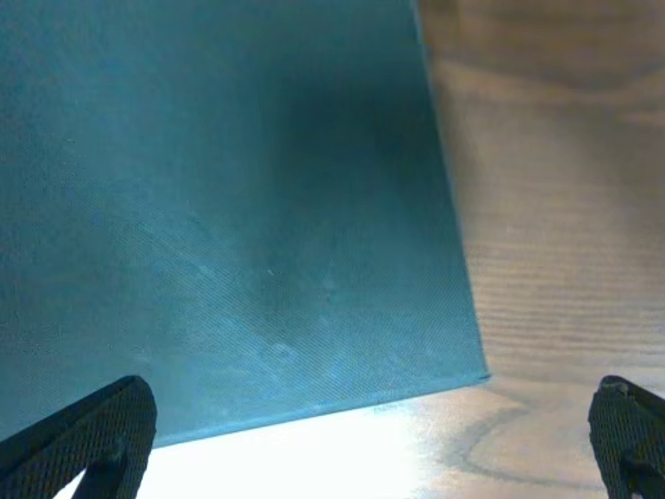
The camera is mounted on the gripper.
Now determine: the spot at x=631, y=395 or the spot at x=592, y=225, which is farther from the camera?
spot at x=592, y=225
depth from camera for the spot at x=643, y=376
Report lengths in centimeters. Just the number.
27.0
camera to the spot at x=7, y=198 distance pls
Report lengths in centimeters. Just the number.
24.0
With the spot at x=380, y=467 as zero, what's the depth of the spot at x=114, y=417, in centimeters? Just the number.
-19.4
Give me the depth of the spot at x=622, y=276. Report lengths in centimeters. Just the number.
26.1
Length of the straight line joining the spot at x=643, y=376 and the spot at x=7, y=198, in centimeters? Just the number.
37.9
